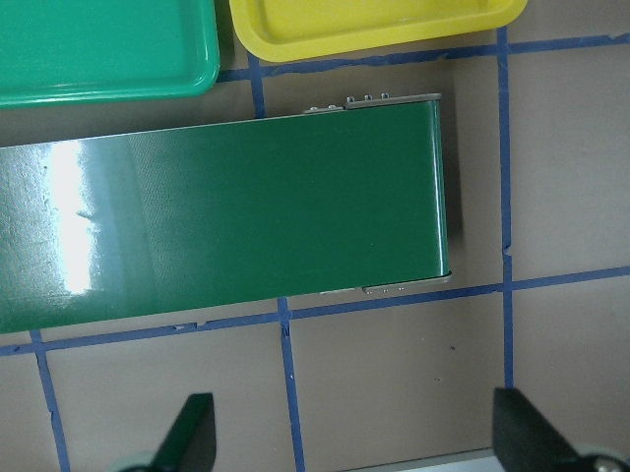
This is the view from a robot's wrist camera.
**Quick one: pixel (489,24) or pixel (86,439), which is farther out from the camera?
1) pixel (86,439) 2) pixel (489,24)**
1) pixel (86,439)

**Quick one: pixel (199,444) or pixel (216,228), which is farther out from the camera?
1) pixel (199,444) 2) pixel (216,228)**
2) pixel (216,228)

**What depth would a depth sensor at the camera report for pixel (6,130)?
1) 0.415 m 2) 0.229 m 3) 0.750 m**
1) 0.415 m

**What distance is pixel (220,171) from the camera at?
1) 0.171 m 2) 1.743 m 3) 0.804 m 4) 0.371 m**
4) 0.371 m

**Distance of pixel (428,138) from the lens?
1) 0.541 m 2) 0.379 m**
2) 0.379 m

